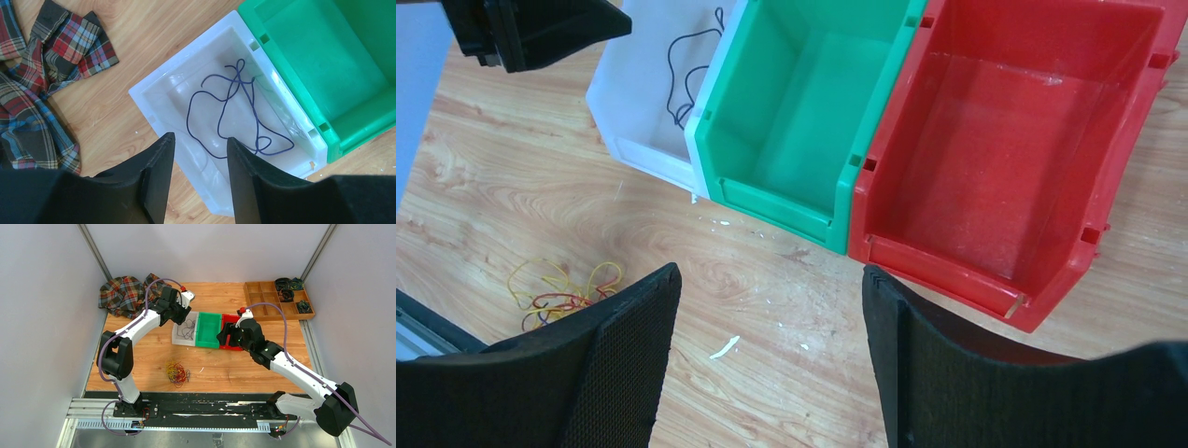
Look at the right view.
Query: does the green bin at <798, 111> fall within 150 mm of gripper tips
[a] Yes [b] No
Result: b
